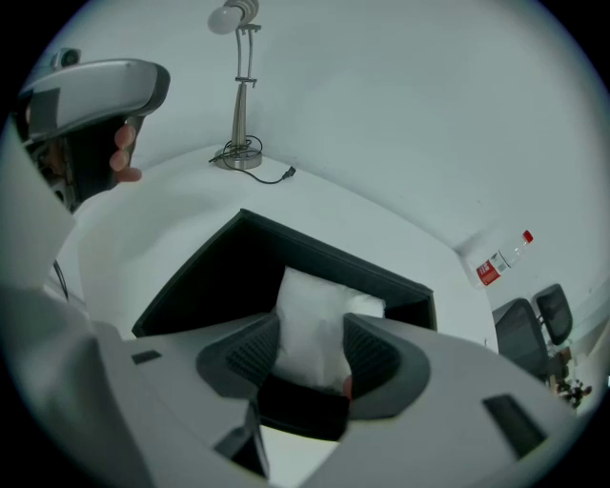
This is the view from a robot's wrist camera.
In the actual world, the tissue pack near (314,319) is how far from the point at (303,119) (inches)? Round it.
~20 inches.
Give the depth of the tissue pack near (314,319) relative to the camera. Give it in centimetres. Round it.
~11 centimetres.
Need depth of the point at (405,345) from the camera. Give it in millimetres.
~50 millimetres.
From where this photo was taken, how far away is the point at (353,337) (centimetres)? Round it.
~9 centimetres.
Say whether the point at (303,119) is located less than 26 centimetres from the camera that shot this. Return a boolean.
False
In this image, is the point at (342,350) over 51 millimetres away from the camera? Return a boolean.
True
